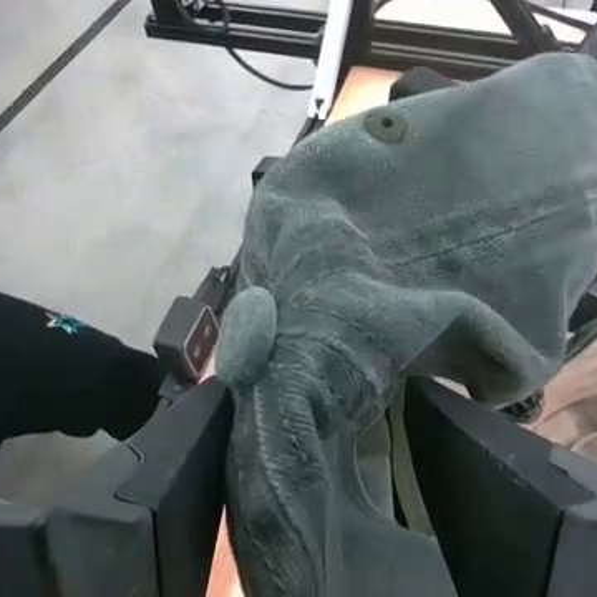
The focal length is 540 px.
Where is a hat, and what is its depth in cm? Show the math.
Location: (433, 213)
Edge pixels: (239, 264), (554, 371)
Size in the image = √((554 - 239)² + (371 - 264)²) = 333 px
Actual size ≈ 7.1 cm
Distance = focal length × actual size / size in the image = 540 × 7.1 / 333 = 11.5 cm
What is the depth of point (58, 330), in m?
0.806
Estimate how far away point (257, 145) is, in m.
1.856
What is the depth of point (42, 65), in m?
2.258
